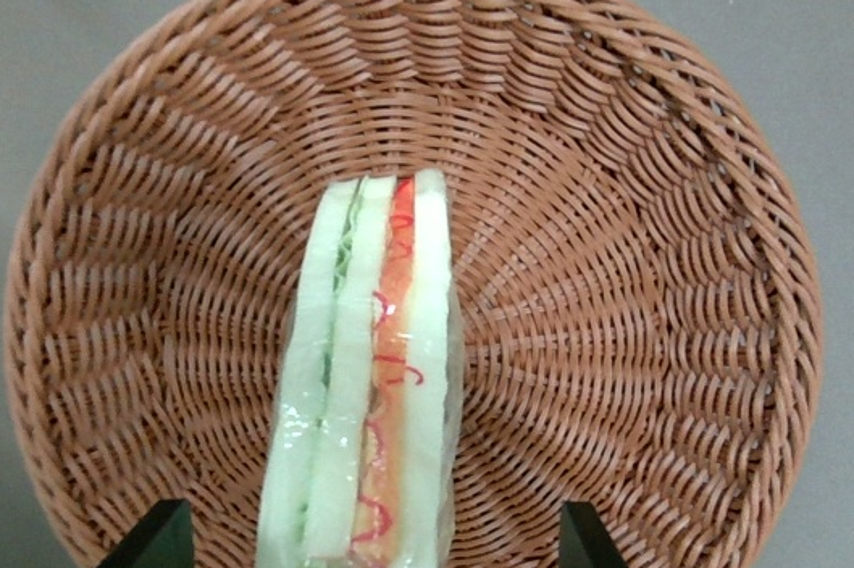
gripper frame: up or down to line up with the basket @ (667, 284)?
up
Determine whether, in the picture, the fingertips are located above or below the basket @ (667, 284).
below
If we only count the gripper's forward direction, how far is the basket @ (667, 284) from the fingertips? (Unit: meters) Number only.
0.104
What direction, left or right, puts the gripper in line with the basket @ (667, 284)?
right
